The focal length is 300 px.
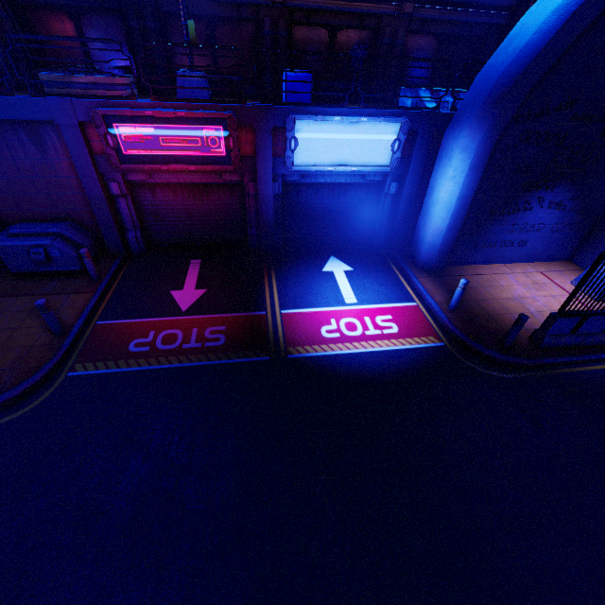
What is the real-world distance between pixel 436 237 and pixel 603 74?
5580 millimetres

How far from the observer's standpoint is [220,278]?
10.3m

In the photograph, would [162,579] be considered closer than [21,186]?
Yes

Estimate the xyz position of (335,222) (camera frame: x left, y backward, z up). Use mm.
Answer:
(-1318, -12227, 3229)

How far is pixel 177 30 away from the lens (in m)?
12.1

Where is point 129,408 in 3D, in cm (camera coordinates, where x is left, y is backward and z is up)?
(369, -643, -226)

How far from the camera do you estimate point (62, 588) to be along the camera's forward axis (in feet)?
14.0

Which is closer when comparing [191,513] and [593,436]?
[191,513]

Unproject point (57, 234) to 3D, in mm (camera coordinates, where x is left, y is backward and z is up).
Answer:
(7463, -9203, 2056)

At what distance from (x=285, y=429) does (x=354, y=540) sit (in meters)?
2.18

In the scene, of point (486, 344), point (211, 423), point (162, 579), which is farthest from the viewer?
point (486, 344)

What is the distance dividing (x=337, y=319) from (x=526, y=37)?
834 centimetres

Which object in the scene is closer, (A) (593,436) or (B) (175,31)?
(A) (593,436)

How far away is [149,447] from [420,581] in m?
5.06

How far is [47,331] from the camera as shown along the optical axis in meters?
7.80

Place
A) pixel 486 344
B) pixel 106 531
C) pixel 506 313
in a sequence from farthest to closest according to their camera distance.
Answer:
pixel 506 313 → pixel 486 344 → pixel 106 531

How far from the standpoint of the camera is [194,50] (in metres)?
12.5

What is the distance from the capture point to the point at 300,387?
278 inches

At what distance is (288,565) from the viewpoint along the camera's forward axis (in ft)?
15.0

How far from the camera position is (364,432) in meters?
6.26

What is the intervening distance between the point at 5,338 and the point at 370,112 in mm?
11666

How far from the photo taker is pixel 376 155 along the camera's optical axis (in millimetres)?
9844

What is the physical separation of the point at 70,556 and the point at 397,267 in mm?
11050
